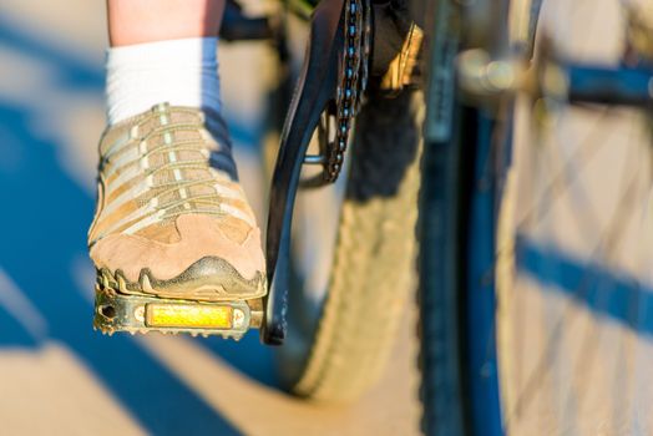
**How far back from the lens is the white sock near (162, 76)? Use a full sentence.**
Looking through the camera, the white sock near (162, 76) is about 1.25 metres away.

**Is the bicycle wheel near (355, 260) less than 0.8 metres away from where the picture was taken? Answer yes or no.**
no

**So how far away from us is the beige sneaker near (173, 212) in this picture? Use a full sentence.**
Measured from the camera, the beige sneaker near (173, 212) is 1.19 metres away.

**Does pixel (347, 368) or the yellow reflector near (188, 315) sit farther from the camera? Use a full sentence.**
Comparing the yellow reflector near (188, 315) and pixel (347, 368), the more distant object is pixel (347, 368).

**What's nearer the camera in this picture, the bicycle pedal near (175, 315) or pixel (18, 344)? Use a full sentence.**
From the camera's viewpoint, the closer of the bicycle pedal near (175, 315) and pixel (18, 344) is the bicycle pedal near (175, 315).

